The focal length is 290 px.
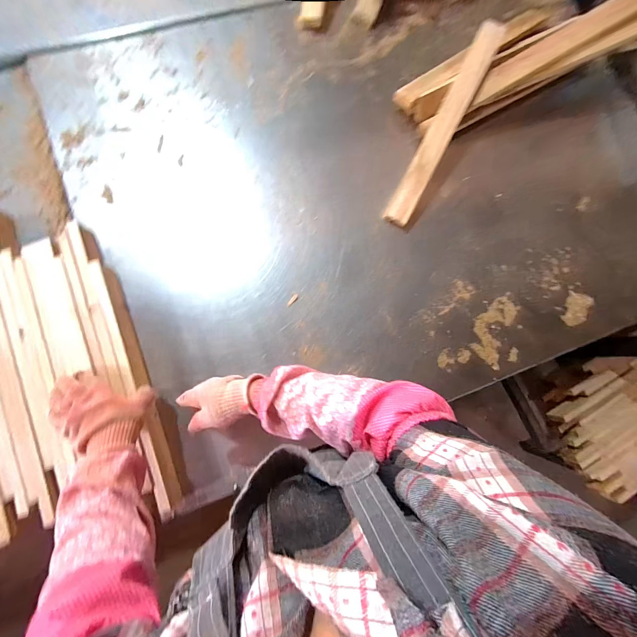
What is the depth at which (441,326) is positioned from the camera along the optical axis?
0.619 meters

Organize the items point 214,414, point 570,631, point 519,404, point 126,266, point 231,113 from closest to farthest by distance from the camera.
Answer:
point 570,631, point 214,414, point 126,266, point 231,113, point 519,404

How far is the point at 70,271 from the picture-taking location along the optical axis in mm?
523

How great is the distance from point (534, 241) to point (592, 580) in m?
0.753

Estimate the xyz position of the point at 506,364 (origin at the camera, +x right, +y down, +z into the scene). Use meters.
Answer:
(0.405, 0.099, 0.620)

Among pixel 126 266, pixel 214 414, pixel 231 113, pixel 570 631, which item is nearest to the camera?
pixel 570 631

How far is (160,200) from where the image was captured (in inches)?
24.51

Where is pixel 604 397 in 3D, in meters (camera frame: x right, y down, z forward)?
(0.788, 0.217, 0.794)

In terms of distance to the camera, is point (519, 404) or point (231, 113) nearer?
point (231, 113)

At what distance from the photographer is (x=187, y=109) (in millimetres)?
649

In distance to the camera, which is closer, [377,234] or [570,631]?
[570,631]

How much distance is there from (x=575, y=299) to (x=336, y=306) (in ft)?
1.797

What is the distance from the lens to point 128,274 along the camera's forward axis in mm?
585

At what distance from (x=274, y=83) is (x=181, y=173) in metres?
0.307

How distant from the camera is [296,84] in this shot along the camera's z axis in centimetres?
68.2

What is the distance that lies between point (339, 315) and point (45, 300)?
548 millimetres

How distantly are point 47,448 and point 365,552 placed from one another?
1.931 feet

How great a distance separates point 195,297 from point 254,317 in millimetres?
128

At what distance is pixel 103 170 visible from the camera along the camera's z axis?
61.0 cm

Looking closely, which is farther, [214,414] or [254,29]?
[254,29]

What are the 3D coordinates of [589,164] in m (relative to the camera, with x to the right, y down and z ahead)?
(0.763, -0.434, 0.809)

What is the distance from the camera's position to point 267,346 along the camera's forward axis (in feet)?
1.919

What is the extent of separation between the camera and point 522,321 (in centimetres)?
65.4
